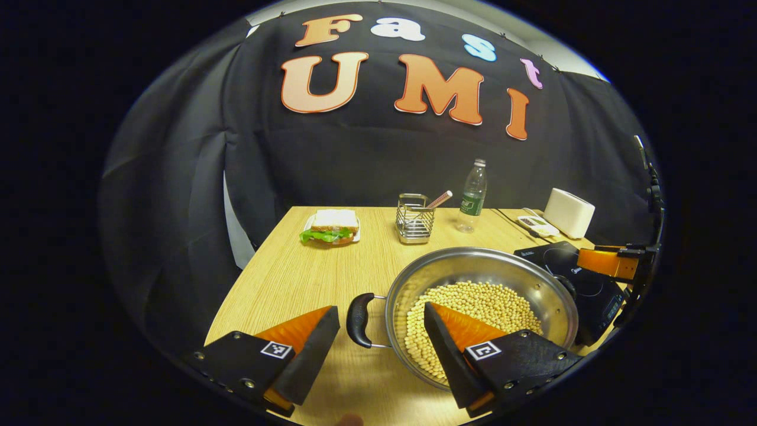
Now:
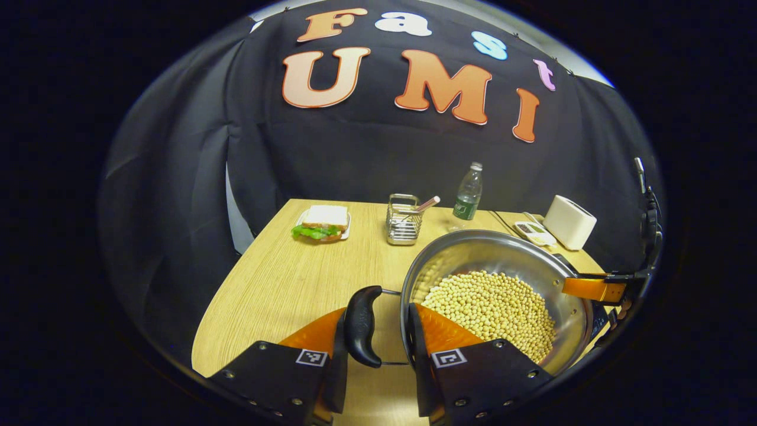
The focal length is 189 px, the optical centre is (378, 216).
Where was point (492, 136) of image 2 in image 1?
[487, 136]
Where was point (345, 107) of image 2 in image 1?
[346, 112]
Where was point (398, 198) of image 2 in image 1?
[407, 198]
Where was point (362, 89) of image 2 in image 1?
[362, 93]
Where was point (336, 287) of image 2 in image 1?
[356, 290]
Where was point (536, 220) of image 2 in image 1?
[536, 214]
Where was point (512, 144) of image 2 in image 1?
[506, 142]
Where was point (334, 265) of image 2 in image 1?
[351, 268]
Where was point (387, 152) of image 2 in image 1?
[388, 156]
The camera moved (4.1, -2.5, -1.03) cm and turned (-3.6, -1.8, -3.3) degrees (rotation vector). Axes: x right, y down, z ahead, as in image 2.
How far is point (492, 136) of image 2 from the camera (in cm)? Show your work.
Match in image 1: (487, 136)
Lens distortion: too large to triangulate
Estimated depth ≈ 60.8 cm
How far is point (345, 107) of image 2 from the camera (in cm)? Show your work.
Match in image 1: (346, 112)
Lens distortion: too large to triangulate
Estimated depth ≈ 55.6 cm
